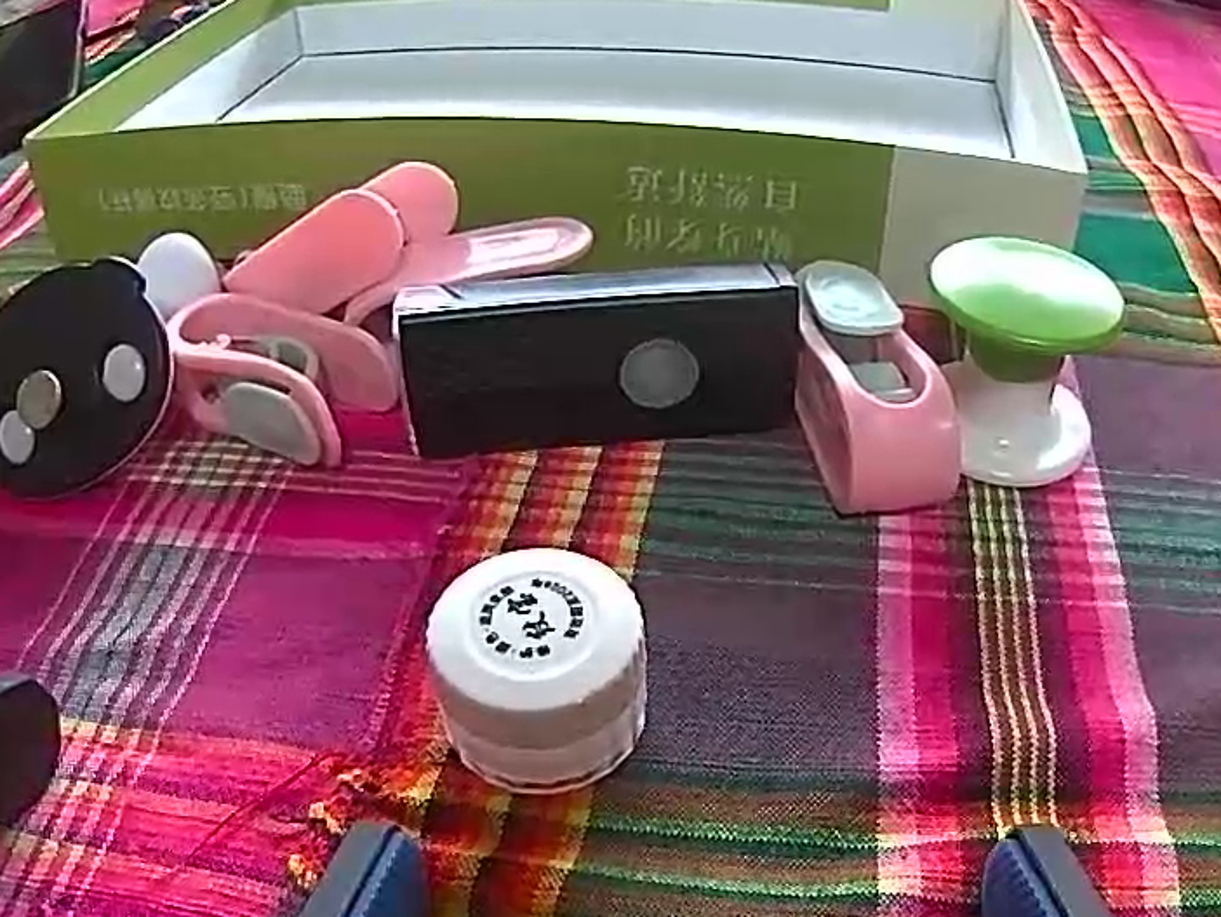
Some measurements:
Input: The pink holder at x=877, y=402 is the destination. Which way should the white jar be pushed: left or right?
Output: Right
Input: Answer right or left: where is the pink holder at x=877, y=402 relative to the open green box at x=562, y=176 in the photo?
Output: Right
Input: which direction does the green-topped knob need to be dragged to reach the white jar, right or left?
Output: Left
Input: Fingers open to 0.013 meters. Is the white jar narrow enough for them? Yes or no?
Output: No
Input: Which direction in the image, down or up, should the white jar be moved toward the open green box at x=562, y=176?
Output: Up
